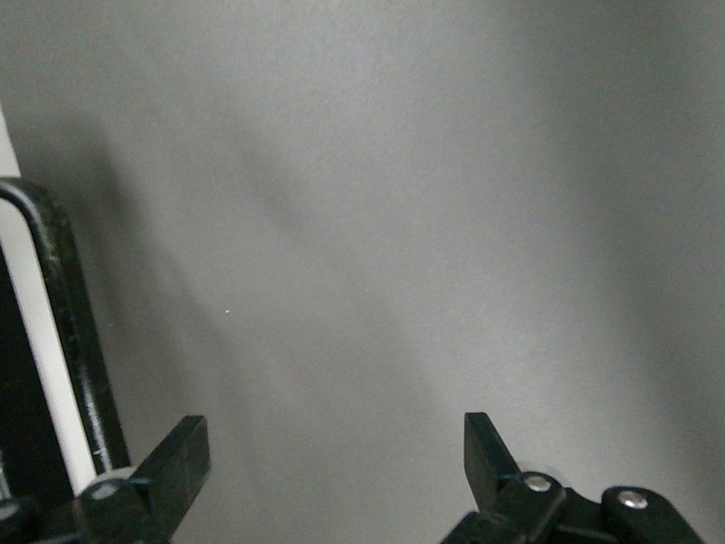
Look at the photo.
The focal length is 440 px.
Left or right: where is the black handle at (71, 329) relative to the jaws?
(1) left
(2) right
(1)
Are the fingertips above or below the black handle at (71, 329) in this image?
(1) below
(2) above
(1)
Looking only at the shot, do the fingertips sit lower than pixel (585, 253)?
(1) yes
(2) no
(1)
